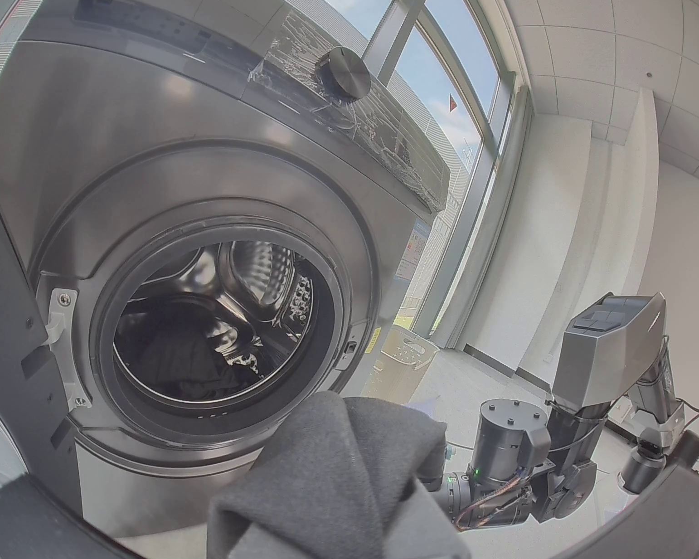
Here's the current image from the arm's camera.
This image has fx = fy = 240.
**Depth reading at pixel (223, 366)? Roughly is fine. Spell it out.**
Forty-two centimetres.

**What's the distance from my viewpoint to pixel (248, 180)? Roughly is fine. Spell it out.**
Twenty centimetres.

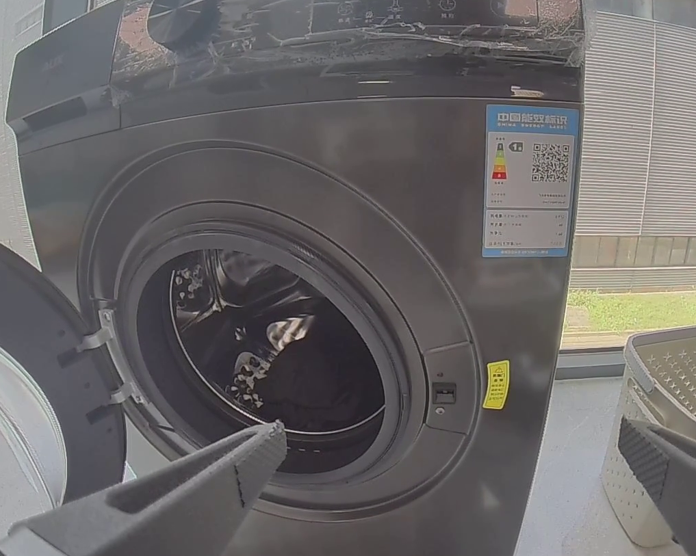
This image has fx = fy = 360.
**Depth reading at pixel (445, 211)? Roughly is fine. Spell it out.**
Twenty-four centimetres.

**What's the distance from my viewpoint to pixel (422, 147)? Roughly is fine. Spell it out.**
Twenty-three centimetres.

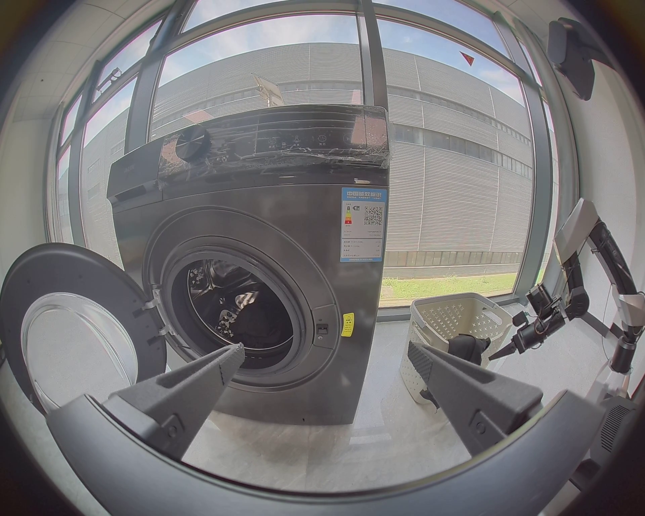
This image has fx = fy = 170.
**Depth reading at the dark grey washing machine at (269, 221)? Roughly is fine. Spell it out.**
Twenty-five centimetres.

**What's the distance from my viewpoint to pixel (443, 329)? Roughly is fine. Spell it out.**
Sixty-six centimetres.

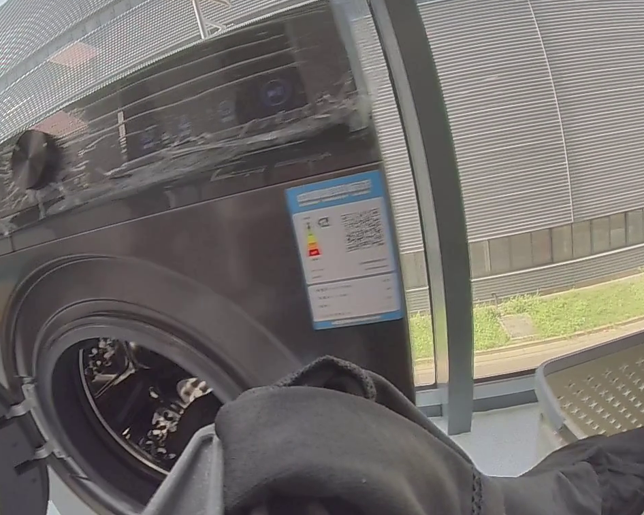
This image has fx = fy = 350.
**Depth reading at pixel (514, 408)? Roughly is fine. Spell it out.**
Ninety-three centimetres.

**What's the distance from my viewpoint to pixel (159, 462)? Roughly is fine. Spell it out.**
Forty-seven centimetres.

